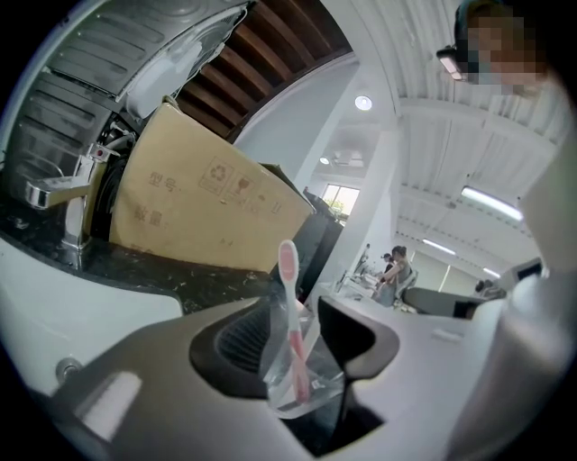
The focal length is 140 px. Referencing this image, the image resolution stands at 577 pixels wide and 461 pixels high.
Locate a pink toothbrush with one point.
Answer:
(290, 315)

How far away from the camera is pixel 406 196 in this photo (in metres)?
2.54

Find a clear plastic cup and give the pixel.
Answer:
[302,383]

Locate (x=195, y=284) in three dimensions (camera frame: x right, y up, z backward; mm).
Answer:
(-198, -109, -237)

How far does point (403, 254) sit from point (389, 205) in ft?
7.59

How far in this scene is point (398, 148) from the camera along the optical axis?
4.063ft

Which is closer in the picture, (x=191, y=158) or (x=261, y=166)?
(x=191, y=158)

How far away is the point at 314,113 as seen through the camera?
0.80m

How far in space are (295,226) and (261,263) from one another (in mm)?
180

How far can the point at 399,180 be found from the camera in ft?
7.69

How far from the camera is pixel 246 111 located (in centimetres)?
132.7

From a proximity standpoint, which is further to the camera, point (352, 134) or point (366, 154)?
point (366, 154)

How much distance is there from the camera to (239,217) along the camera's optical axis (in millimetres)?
336

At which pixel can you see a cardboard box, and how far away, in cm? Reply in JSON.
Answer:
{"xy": [199, 206], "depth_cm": 26.4}

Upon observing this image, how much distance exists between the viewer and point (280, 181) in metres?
0.36

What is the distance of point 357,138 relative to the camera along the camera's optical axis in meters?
1.96

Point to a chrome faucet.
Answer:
(54, 194)

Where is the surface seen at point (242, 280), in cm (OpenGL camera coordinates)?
(-13.4, -13.4, -34.8)

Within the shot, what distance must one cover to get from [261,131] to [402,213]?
441.2cm

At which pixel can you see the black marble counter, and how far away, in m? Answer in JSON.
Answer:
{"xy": [171, 269], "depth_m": 0.229}

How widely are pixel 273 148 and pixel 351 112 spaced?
1565mm

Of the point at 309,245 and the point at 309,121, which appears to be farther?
the point at 309,245
